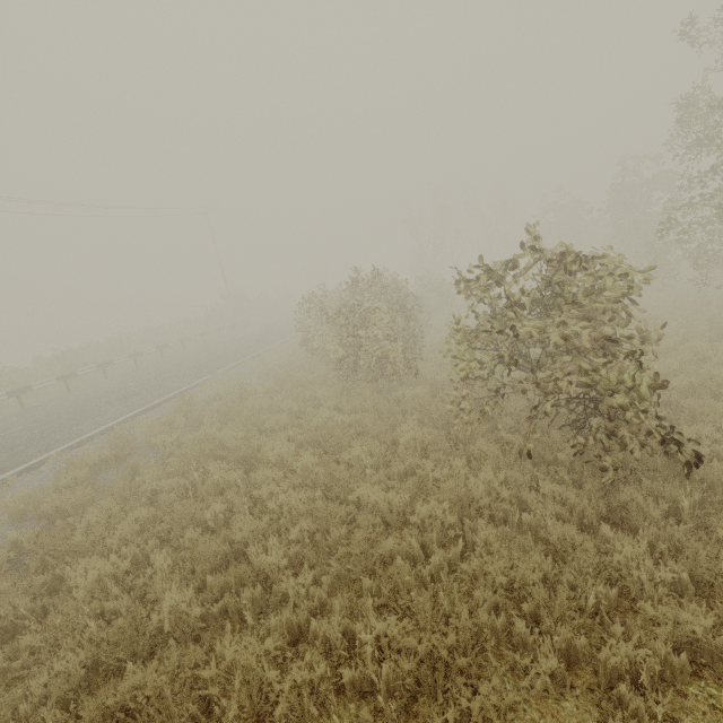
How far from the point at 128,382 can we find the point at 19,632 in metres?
13.7

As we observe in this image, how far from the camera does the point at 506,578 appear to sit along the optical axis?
3805 mm

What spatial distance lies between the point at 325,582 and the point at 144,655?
2027mm

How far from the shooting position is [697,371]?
28.2ft

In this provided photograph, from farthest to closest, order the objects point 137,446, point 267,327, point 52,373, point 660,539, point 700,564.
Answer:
point 267,327
point 52,373
point 137,446
point 660,539
point 700,564

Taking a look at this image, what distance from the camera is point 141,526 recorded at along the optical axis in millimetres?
6043

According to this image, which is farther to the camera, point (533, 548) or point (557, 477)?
point (557, 477)

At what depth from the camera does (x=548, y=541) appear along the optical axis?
461cm

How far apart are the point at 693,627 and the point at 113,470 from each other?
10082mm

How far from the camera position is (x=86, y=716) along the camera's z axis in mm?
2967

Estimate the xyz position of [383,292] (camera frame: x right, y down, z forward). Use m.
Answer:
(0.91, -2.85, 14.85)

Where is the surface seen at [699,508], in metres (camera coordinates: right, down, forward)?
(4.47, 1.95, 4.78)

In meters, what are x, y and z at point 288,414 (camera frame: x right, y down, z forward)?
(-2.01, 1.45, 9.98)

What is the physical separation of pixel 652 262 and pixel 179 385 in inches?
889

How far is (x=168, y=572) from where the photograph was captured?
16.0ft

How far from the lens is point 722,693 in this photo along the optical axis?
294cm

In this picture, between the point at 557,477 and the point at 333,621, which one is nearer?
the point at 333,621

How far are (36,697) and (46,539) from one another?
2.44 meters

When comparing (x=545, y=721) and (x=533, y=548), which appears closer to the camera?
(x=545, y=721)

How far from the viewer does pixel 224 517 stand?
6148 millimetres

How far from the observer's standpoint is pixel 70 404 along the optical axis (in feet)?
46.1

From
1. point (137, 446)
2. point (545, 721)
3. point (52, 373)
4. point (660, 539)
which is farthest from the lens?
point (52, 373)

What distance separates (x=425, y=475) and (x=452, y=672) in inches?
124
